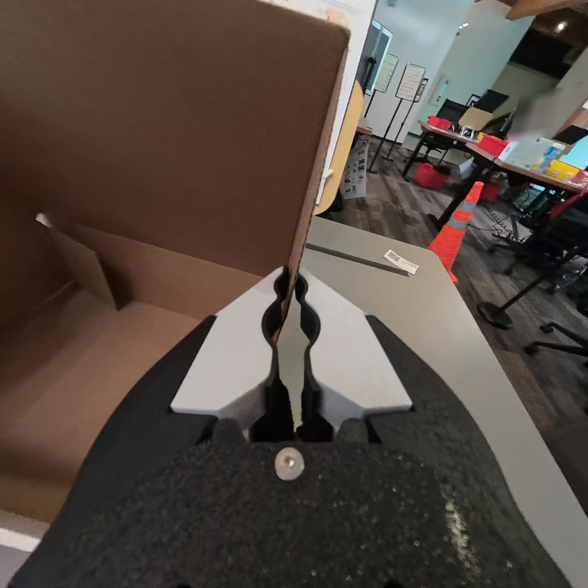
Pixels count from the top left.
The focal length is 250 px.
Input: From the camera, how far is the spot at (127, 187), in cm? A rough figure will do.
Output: About 21 cm.
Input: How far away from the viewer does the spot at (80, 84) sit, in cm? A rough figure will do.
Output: Roughly 14 cm from the viewpoint.
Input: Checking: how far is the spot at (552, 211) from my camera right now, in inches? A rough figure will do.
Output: Estimated at 85 in.
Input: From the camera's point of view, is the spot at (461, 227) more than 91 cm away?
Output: Yes
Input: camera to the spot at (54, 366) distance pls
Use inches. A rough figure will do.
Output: It's 11 in away.
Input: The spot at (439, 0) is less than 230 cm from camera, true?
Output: No
